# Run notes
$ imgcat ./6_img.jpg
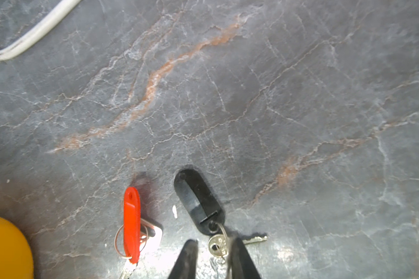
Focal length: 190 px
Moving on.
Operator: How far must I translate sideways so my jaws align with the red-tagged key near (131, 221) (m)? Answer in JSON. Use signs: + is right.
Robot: {"right_m": -0.058}
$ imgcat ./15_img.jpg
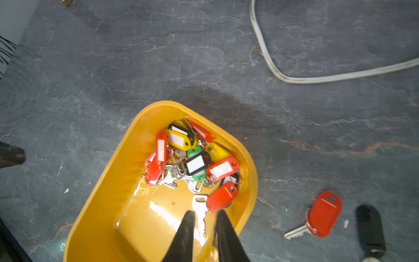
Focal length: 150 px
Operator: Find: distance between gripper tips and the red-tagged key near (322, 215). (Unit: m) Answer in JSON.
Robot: {"result_m": 0.155}
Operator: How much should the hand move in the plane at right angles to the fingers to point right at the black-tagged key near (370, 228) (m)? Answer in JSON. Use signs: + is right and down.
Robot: {"right_m": 0.179, "down_m": 0.073}
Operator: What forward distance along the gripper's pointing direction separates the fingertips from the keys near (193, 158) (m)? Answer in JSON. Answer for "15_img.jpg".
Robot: {"result_m": 0.108}
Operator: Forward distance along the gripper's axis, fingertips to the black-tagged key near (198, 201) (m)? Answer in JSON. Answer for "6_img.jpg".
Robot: {"result_m": 0.037}
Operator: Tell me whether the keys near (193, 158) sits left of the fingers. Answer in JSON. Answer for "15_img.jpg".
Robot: {"result": true}
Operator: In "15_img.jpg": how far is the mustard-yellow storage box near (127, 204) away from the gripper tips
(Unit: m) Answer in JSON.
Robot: {"result_m": 0.199}
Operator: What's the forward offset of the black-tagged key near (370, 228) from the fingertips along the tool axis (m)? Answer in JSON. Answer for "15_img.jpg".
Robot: {"result_m": 0.037}
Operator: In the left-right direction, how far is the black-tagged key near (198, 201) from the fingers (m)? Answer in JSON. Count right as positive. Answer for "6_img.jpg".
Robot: {"right_m": -0.012}
